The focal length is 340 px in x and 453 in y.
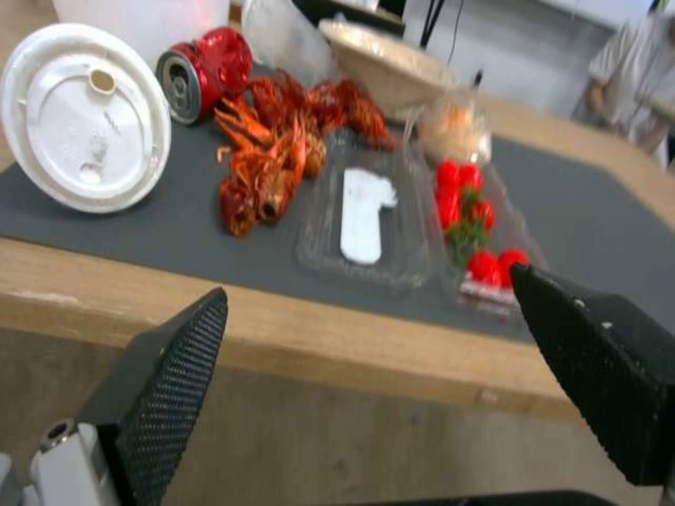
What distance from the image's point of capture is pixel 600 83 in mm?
1753

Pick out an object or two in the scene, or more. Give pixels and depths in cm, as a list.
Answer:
- dark grey mat (598, 225): 41.7 cm

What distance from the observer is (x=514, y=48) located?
264.7 cm

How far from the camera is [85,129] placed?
0.648ft

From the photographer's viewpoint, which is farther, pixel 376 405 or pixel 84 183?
pixel 376 405

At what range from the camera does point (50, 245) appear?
201 mm

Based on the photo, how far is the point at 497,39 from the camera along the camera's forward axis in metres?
2.612

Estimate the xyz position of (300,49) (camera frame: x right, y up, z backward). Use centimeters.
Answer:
(-5.0, 21.0, -45.1)

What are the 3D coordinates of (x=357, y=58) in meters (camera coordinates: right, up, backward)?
(0.024, 0.193, -0.433)

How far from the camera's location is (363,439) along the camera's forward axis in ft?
3.209

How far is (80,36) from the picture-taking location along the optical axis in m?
0.187

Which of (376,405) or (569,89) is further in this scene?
(569,89)

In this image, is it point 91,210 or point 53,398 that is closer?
point 91,210

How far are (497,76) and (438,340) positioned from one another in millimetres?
3014

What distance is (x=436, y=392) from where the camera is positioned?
0.217 metres

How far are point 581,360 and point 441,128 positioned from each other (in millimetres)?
359

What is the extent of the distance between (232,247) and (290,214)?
0.058m

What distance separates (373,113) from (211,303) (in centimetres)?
31.7
